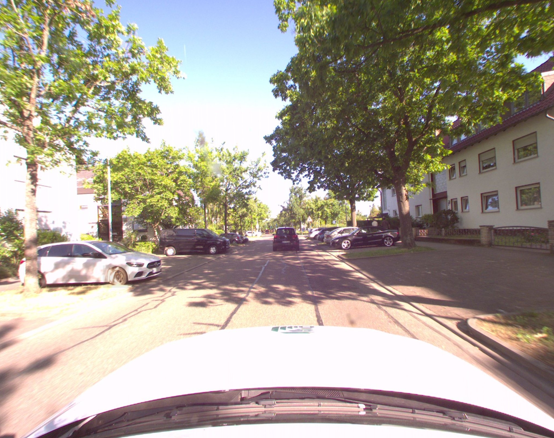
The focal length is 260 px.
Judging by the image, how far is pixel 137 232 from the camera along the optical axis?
23.7m

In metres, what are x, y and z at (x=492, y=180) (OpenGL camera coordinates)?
(14.52, 2.55, -17.12)

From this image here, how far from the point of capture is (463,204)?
795 inches

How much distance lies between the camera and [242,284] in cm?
754

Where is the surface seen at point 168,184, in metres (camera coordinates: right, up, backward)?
(-7.60, 2.34, -18.93)

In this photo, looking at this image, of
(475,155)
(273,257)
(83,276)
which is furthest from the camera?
(475,155)

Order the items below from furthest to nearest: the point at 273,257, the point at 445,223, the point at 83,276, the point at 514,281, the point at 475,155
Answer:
the point at 445,223
the point at 475,155
the point at 273,257
the point at 83,276
the point at 514,281

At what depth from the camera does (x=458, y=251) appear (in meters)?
10.7

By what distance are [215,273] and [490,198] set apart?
19327mm

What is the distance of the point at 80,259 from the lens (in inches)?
357

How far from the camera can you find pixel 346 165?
14.2 metres

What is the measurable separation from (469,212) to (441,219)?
4542 mm

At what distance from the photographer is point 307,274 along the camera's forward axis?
28.8 ft

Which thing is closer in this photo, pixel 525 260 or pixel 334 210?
pixel 525 260

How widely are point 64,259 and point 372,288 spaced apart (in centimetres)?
984

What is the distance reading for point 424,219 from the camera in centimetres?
2436

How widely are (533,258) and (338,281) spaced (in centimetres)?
639

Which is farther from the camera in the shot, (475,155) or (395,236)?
(475,155)

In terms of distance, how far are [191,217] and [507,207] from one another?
2889 cm

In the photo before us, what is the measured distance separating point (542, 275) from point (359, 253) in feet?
23.6

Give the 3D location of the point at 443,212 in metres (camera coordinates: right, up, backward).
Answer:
(13.59, 0.51, -20.97)

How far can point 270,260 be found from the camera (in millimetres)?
12661

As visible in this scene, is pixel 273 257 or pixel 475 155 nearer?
pixel 273 257
